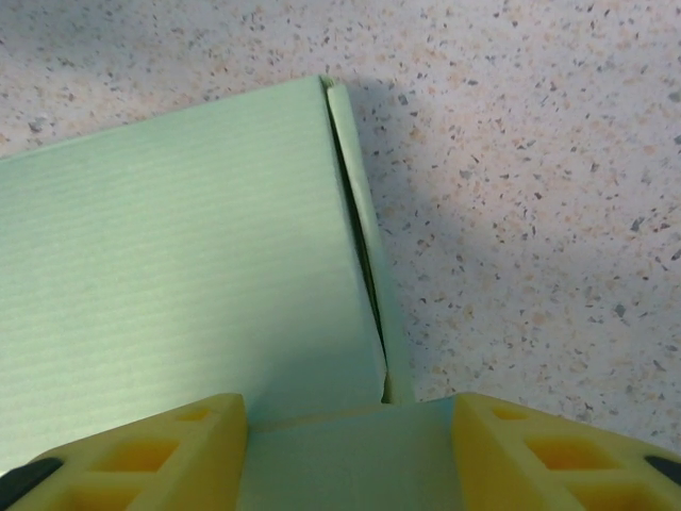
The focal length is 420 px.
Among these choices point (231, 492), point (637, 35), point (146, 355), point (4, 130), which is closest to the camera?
point (231, 492)

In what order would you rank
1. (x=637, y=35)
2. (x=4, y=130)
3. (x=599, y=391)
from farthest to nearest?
1. (x=4, y=130)
2. (x=637, y=35)
3. (x=599, y=391)

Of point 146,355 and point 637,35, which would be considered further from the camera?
point 637,35

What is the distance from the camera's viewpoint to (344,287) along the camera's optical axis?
0.356 feet

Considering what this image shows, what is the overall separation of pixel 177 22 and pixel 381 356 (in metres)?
0.181

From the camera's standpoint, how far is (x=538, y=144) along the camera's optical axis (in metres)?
0.158

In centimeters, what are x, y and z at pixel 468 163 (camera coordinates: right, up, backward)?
(4.9, 3.7, -16.0)

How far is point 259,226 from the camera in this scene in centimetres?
11.7

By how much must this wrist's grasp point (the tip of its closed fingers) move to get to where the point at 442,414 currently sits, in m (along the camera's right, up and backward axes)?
(0.021, 0.000, -0.001)

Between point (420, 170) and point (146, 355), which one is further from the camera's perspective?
point (420, 170)

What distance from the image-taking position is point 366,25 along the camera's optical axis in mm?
178

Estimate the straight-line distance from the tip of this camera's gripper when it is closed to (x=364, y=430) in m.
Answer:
0.005

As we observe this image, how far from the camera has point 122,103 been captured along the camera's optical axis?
0.613ft

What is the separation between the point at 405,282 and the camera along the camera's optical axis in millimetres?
155

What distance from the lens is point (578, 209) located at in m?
0.152

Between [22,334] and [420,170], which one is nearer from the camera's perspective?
[22,334]

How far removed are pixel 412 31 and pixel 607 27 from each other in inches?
3.00

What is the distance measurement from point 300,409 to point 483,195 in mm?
104

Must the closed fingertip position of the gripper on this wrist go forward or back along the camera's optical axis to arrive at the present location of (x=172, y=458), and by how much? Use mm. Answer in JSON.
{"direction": "back", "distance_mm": 28}

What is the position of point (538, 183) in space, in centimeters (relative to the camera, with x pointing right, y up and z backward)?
(7.4, 2.9, -15.5)

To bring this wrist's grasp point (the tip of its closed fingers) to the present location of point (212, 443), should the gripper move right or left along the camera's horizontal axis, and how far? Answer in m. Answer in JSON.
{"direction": "left", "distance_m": 0.025}

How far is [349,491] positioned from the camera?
0.089 metres

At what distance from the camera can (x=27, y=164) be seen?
0.137 metres

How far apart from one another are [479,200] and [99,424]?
142mm

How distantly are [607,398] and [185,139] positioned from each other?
0.530 feet

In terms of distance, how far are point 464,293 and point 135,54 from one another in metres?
0.181

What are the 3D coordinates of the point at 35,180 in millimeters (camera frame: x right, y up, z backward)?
(-100, 26, -135)
